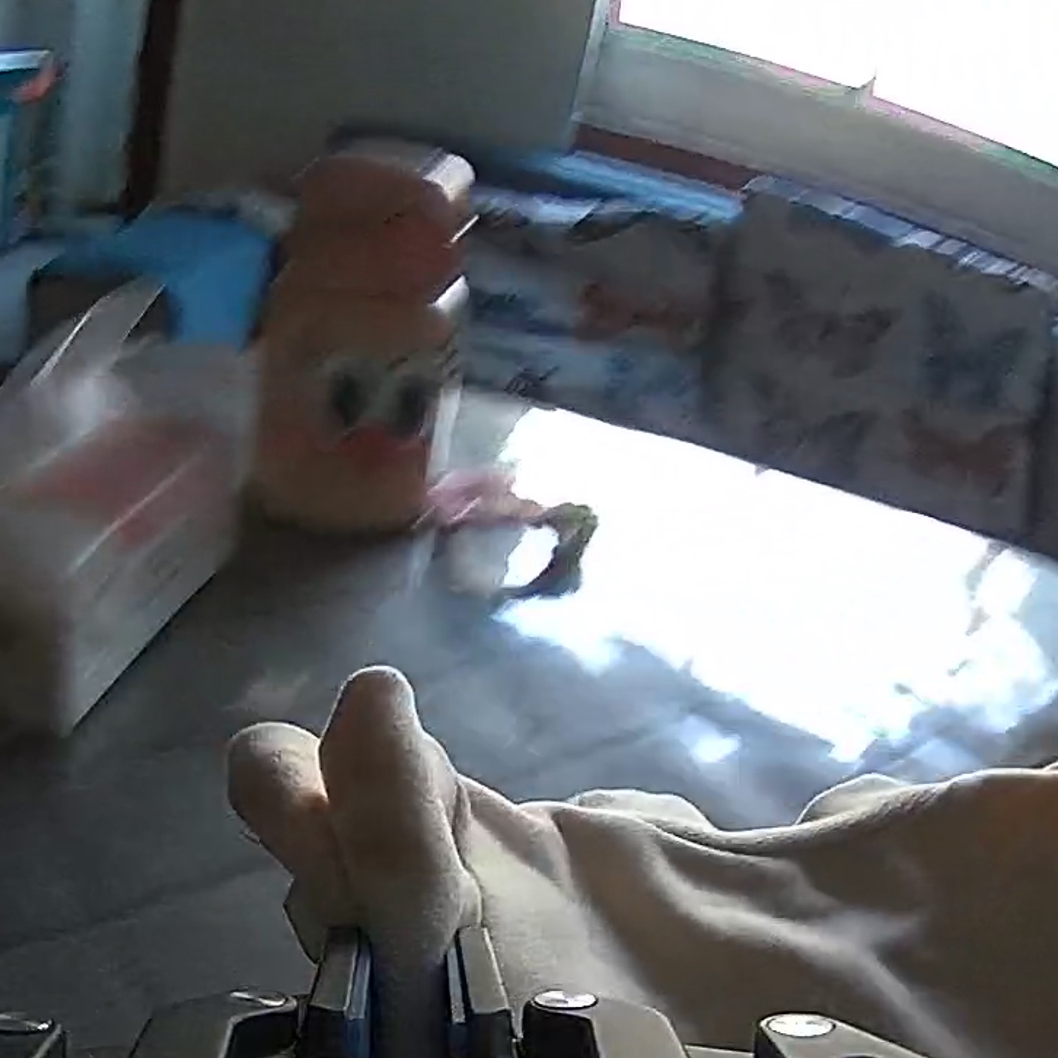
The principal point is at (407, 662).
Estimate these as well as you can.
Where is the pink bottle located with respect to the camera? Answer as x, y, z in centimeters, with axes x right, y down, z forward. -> (-1.8, -12.6, 40.1)
